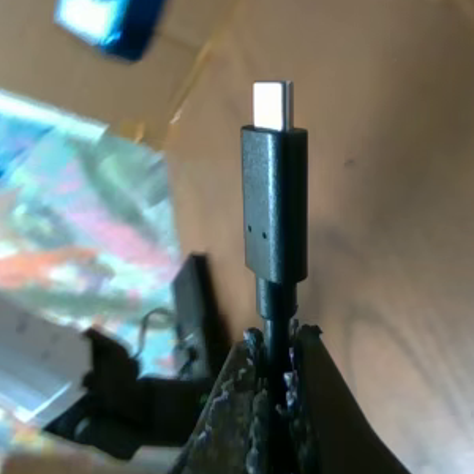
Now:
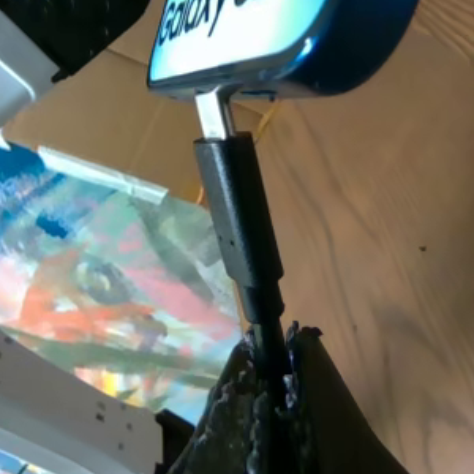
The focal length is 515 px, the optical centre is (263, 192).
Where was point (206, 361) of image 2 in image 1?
[154, 302]
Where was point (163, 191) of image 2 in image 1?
[102, 128]
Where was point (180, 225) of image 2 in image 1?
[121, 164]
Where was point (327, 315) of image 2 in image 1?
hidden
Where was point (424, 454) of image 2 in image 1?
[346, 353]
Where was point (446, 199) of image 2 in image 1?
[372, 113]
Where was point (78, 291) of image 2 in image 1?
[17, 235]
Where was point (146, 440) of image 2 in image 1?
[72, 354]
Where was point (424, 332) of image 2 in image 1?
[348, 242]
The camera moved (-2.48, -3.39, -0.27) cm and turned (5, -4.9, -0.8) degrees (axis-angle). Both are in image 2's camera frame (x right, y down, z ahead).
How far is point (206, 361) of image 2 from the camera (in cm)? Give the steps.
Match in image 1: (154, 302)
Lens distortion: small
With the camera's turn undone = (154, 302) rotated by (-5, 4.9, 0.8) degrees = (196, 347)
Disparity in y = 347 - 361 = -14 px
Pixels from centre = 347 - 192 = 155 px
Depth = (focal length × move down - pixels from centre × move ahead) / disparity = (515 × (-3.39) - 155 × (-0.27)) / (-14) = (-1745.85 - (-41.85)) / (-14) = -1704 / (-14) = 121.7 cm
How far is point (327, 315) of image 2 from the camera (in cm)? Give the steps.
Match in image 1: hidden, so can't triangulate
Estimated depth ≈ 54.2 cm
